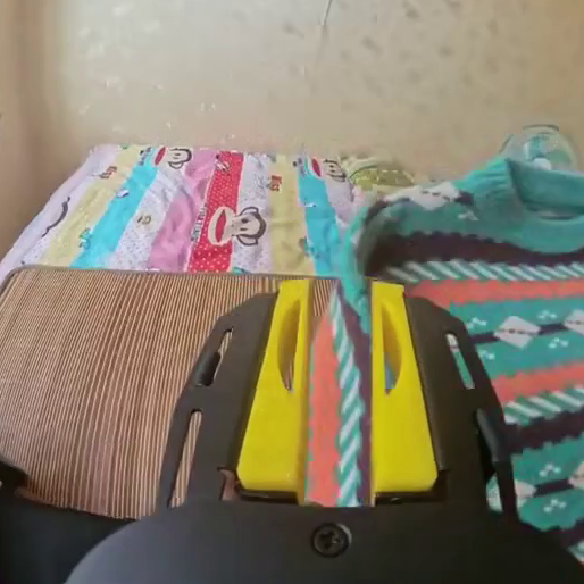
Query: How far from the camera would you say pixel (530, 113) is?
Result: Around 135 cm.
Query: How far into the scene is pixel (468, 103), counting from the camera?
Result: Around 137 cm.
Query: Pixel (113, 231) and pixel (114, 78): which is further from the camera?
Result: Pixel (114, 78).
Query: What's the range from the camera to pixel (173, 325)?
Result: Around 77 cm.
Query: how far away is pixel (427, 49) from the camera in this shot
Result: Around 120 cm.
